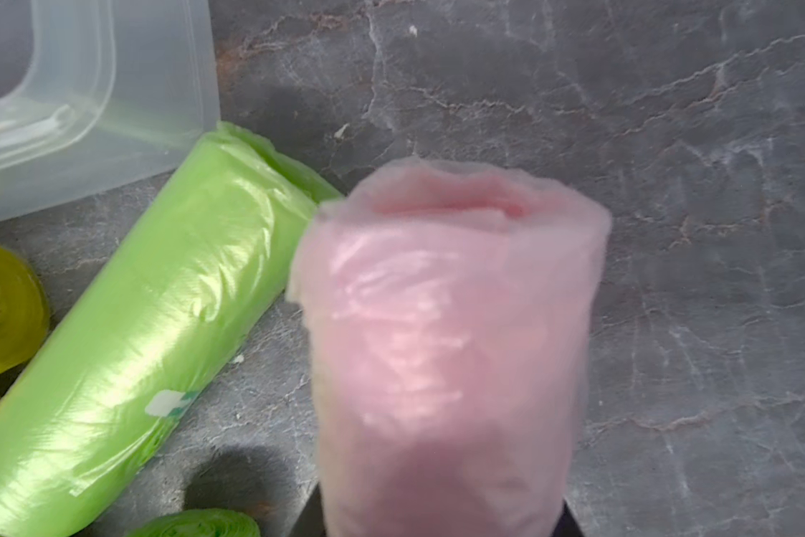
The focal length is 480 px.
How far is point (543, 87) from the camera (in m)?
0.192
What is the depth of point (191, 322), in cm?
15.5
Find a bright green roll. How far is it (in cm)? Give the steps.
Location: (175, 301)
Edges: (80, 297), (201, 389)
Apparent size = √((201 - 80)² + (389 - 297)²) = 152 px
Real size ≈ 5.0 cm
Distance = focal length · real size / apparent size = 480 · 5.0 / 152 = 15.8 cm
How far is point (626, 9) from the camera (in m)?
0.191
